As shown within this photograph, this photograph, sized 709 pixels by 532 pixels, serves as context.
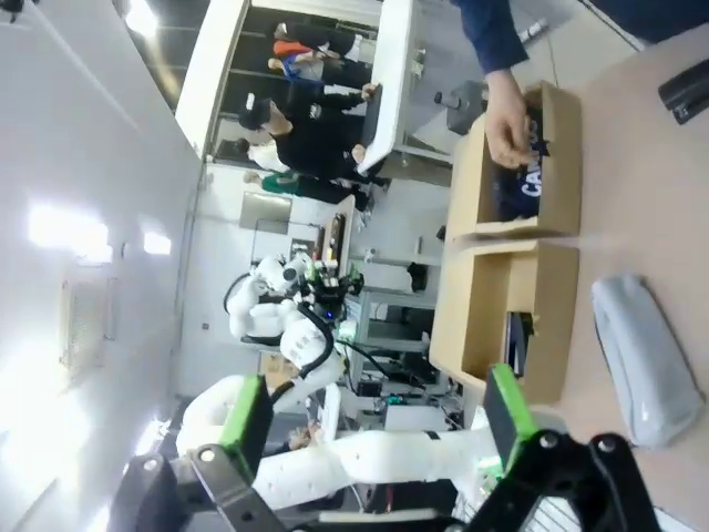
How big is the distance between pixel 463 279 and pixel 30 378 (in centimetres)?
226.0

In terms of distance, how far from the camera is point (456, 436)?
0.819 m

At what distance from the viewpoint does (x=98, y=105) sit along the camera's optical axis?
212.4cm

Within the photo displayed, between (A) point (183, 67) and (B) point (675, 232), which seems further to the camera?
(A) point (183, 67)

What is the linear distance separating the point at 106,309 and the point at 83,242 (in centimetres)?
78.9

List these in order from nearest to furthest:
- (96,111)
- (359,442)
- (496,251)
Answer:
(496,251), (359,442), (96,111)

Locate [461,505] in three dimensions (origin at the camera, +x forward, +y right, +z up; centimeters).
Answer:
(94.0, 29.3, -63.8)

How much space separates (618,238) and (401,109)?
1316 millimetres

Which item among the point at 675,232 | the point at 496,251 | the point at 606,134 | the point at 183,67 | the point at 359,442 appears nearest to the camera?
the point at 675,232

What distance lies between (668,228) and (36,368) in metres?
2.620

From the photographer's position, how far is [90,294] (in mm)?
2495

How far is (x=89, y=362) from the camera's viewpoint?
2.499 metres

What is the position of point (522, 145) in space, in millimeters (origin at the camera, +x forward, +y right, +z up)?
(529, 246, 188)

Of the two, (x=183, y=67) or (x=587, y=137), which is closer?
(x=587, y=137)

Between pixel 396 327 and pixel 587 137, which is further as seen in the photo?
pixel 396 327

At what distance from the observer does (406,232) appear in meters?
3.471

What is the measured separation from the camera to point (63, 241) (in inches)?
78.47

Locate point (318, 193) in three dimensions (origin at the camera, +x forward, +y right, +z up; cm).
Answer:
(409.3, -37.9, 84.1)

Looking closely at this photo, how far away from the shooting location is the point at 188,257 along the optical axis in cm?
549.1

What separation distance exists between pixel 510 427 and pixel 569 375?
0.507 m

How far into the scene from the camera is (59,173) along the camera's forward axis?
5.924 ft

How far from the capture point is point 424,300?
239.0cm

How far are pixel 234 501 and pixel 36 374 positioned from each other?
244.4cm
